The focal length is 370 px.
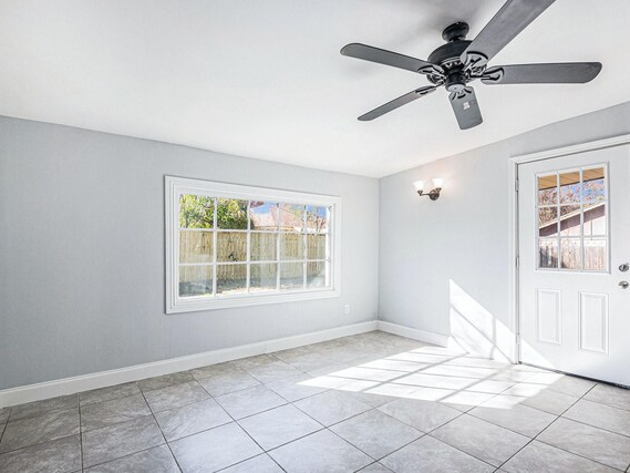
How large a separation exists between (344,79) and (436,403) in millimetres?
2531

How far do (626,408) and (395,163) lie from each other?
124 inches

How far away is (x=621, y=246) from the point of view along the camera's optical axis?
3176mm

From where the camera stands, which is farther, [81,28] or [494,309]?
[494,309]

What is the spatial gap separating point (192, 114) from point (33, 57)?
105 cm

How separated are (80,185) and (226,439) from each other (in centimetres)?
231

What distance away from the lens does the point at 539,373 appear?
11.6ft

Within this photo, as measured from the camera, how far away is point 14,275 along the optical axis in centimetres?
277

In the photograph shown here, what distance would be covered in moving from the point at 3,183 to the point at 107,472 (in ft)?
7.21

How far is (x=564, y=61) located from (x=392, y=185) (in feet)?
8.84

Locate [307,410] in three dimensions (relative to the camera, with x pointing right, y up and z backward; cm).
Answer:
(-6, -129, -273)

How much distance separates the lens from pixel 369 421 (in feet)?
8.43

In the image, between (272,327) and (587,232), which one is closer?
(587,232)

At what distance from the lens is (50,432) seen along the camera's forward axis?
94.5 inches

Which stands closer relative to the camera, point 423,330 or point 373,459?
point 373,459

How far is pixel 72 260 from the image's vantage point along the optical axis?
9.77 ft

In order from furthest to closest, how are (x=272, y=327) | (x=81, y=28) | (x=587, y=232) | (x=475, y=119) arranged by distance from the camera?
(x=272, y=327), (x=587, y=232), (x=475, y=119), (x=81, y=28)

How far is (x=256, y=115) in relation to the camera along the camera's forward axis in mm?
3047

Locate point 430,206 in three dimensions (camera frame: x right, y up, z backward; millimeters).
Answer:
(1442, 374, -4605)

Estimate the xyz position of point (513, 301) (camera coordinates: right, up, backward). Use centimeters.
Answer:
(206, -68, -383)

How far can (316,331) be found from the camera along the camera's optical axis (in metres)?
4.55

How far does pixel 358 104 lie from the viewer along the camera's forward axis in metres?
2.98

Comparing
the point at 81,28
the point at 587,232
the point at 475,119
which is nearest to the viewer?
the point at 81,28
